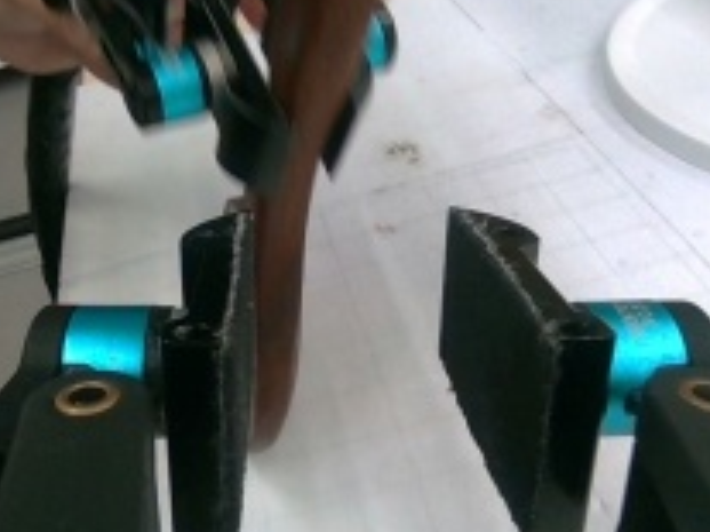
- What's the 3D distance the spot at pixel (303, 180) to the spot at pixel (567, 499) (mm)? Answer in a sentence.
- It's about 93 mm.
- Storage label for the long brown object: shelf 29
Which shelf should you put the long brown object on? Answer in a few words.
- Shelf 29
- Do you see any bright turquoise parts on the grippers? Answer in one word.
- Yes
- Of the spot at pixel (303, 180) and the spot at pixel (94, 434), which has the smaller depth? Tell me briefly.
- The spot at pixel (94, 434), it seems.
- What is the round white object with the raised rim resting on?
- The round white object is on the white tabletop.
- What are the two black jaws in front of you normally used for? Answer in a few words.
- Gripping and holding objects
